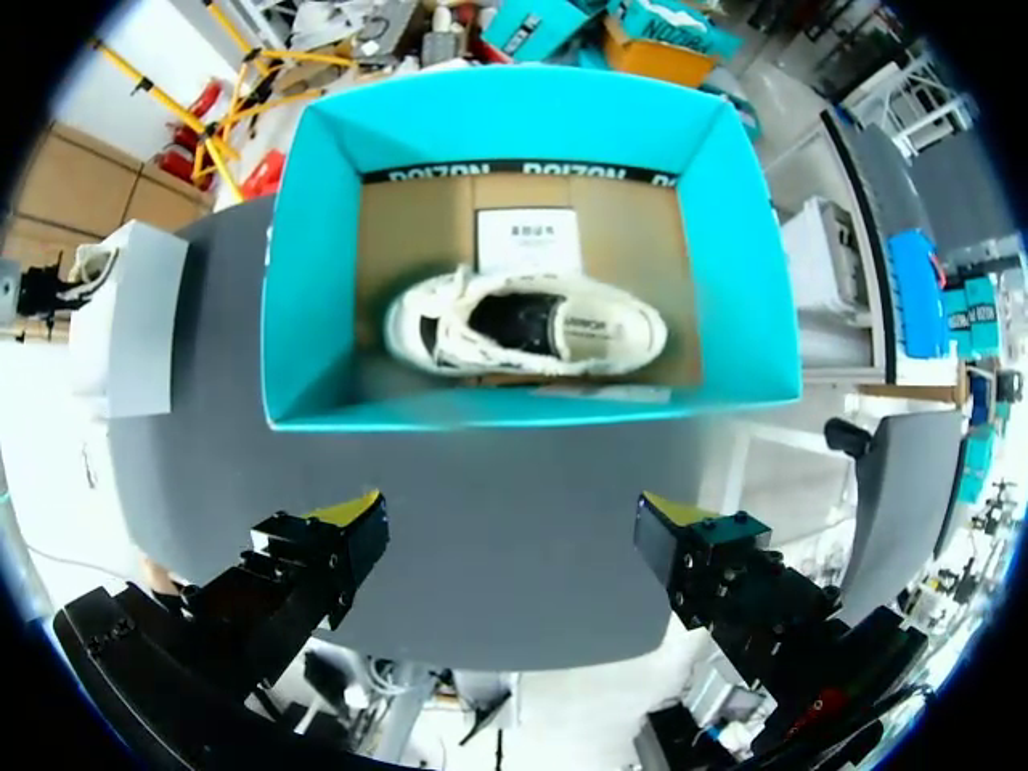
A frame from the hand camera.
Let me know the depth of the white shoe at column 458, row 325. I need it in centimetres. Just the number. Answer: 26.3
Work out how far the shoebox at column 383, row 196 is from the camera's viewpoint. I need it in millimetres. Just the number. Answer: 336
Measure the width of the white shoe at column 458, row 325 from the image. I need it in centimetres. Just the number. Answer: 7.8
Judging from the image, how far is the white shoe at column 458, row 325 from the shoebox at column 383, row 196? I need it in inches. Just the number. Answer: 8.5
